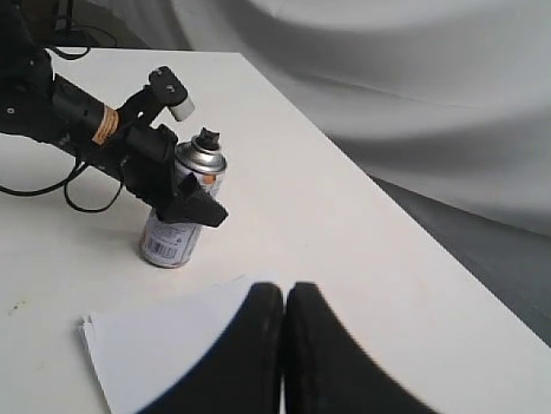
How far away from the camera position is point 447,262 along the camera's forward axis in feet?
2.609

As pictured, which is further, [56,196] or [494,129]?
[494,129]

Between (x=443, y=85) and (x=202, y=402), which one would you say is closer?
(x=202, y=402)

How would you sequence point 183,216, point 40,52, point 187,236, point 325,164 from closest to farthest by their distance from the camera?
point 40,52 → point 183,216 → point 187,236 → point 325,164

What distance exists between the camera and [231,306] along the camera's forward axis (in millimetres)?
619

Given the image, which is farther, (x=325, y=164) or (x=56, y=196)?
(x=325, y=164)

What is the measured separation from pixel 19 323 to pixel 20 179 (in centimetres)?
21.9

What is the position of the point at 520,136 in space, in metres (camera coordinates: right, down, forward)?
(0.407, -0.118, 0.967)

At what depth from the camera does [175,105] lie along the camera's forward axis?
559 millimetres

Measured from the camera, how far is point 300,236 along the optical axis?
75.0 cm

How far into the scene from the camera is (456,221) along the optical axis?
44.12 inches

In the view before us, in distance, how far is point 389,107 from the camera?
1.182 m

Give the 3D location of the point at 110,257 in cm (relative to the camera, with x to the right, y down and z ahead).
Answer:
(-17.8, 5.5, 63.0)

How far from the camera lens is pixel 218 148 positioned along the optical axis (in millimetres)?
576

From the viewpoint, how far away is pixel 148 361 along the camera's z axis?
21.17 inches

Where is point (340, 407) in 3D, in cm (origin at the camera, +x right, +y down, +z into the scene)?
(0.8, 2.4, 7.1)

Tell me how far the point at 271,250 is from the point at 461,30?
22.41 inches

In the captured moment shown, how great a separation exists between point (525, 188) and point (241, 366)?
3.279 feet

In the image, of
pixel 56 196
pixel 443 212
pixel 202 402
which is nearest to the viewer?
pixel 202 402

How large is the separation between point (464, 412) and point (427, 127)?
2.058 ft

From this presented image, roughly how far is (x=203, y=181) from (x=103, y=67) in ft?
1.662

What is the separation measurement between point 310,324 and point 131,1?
2087 millimetres

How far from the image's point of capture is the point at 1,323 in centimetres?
53.2
